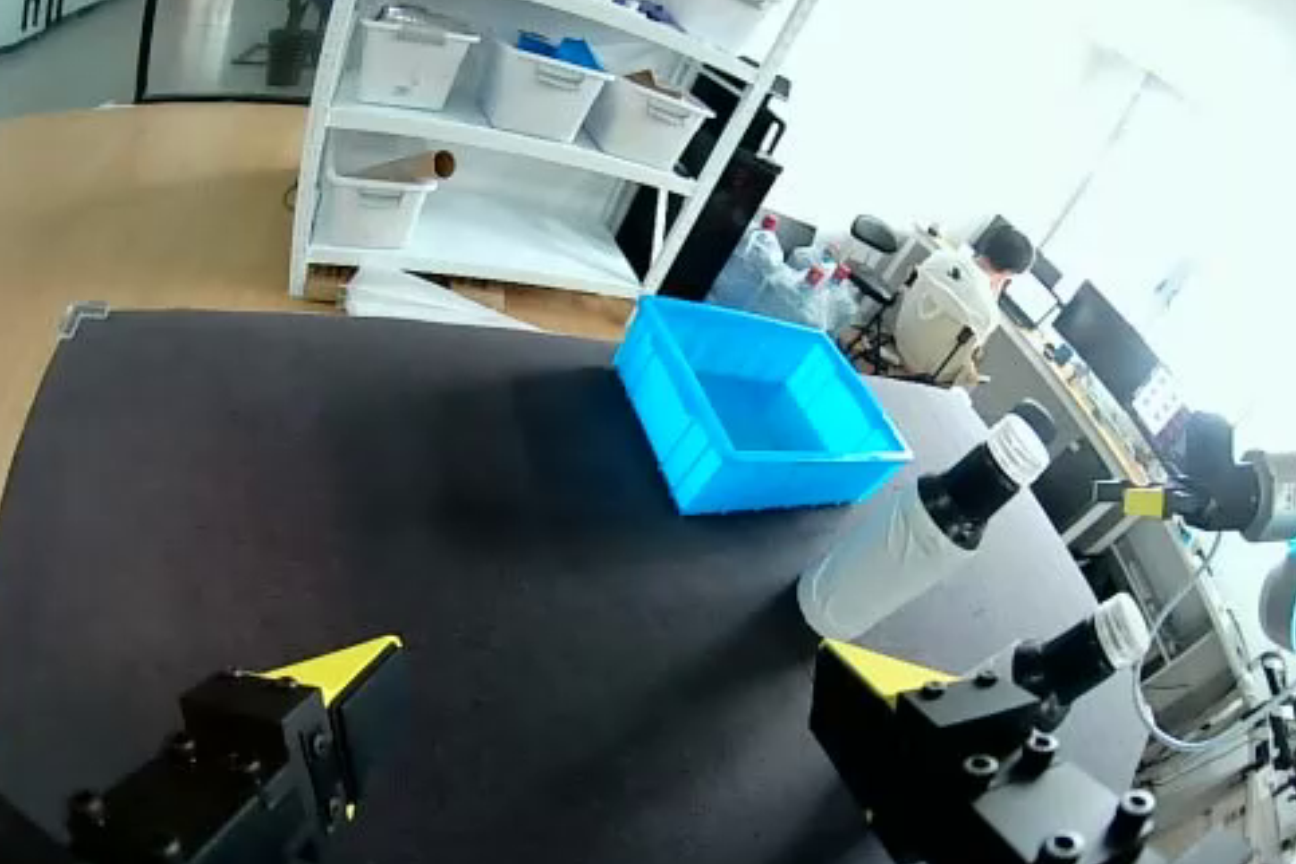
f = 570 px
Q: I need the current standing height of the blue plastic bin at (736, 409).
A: 0.074 m.
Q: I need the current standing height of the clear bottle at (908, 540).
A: 0.192 m.
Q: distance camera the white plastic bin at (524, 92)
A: 1.209 m.
